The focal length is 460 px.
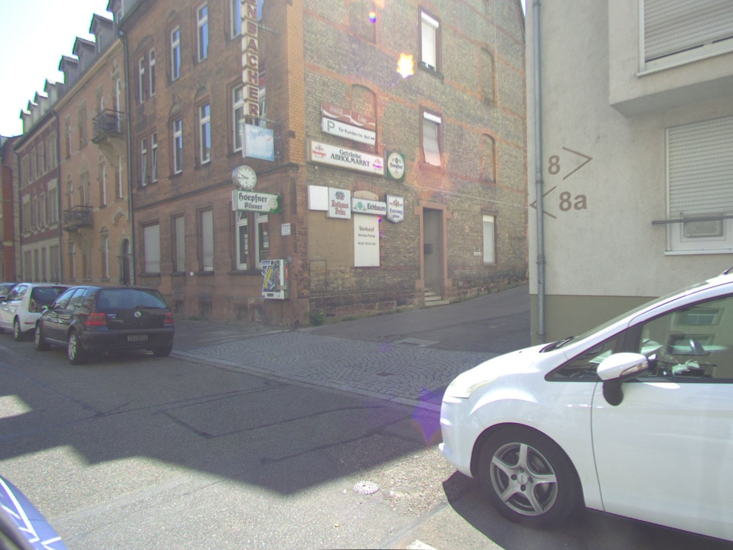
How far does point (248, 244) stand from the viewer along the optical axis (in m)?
15.9

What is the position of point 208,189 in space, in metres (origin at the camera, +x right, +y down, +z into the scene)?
(-5.12, -2.69, 14.99)

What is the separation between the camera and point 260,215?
45.1 ft

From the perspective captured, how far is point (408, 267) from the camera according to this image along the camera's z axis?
15.4 m

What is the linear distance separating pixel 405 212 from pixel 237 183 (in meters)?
6.05

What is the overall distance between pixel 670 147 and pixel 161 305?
8.93m

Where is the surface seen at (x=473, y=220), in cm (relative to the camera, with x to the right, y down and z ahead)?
(432, -212, 1835)

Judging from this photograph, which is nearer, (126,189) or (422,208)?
(422,208)

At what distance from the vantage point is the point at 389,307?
48.2 ft

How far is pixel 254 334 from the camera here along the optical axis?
38.9 ft

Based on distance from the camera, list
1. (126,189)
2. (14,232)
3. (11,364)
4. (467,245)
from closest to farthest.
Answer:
(11,364), (467,245), (126,189), (14,232)

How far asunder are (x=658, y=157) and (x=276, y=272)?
8.74 metres

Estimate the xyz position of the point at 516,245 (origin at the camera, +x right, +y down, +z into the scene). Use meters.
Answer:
(6.92, -1.32, 20.91)

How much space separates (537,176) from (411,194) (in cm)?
837

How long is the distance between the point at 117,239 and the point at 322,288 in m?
13.7

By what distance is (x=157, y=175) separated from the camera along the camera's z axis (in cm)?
1804

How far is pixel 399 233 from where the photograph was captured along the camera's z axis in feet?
49.5

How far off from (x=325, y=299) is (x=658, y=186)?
8.63 m

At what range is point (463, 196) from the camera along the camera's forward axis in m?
17.8

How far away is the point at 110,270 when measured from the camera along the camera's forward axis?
22.2 metres

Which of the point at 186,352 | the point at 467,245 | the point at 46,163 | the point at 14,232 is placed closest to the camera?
the point at 186,352

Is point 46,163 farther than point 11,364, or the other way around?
point 46,163

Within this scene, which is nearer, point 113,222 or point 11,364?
point 11,364
